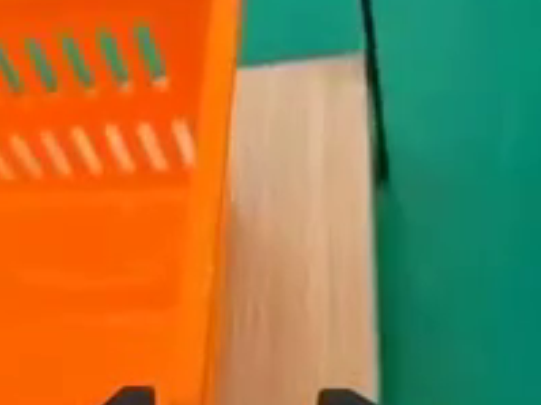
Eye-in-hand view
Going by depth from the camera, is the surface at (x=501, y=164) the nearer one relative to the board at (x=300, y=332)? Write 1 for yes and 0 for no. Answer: 0
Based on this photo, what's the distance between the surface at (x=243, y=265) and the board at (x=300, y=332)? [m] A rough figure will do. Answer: It's about 0.02 m.
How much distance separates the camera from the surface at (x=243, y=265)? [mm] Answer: Close to 172 mm.
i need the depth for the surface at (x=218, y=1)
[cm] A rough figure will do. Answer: Roughly 13 cm from the viewpoint.
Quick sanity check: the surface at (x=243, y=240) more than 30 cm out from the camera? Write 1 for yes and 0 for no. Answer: 0
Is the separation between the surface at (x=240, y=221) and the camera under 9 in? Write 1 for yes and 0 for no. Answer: 1
